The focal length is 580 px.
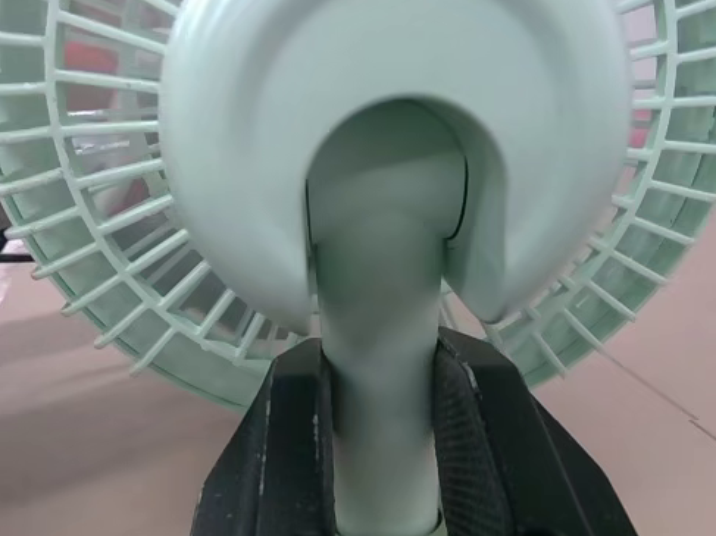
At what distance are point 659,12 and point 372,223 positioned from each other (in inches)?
2.72

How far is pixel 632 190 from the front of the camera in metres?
0.114

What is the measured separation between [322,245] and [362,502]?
47 millimetres

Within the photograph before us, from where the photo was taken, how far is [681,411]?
0.916 ft

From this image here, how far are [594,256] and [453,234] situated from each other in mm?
52

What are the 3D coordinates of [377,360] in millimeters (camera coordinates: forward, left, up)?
(81, -3, -13)

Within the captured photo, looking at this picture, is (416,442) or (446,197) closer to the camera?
(446,197)

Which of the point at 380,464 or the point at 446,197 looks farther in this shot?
the point at 380,464

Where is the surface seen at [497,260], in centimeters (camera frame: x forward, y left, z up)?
(6.7, -1.6, 0.1)

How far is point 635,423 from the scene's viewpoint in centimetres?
27.5

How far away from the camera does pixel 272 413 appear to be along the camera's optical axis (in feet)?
0.214

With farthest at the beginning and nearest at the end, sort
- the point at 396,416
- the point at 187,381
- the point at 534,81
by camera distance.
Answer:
the point at 187,381 → the point at 396,416 → the point at 534,81

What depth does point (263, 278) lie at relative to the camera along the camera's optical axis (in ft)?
0.210

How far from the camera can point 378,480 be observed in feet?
0.301

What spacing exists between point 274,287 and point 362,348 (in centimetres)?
2.0

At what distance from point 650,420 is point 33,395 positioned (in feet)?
1.090

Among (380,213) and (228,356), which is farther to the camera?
(228,356)

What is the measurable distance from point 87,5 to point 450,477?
0.091 m

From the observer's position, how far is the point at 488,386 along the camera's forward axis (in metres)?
0.068

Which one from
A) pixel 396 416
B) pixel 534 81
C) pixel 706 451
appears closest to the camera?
pixel 534 81

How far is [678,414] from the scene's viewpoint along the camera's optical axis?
27.8 cm

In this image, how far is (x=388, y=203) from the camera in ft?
0.227

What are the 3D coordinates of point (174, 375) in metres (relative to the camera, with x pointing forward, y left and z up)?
(0.106, 0.035, -0.020)
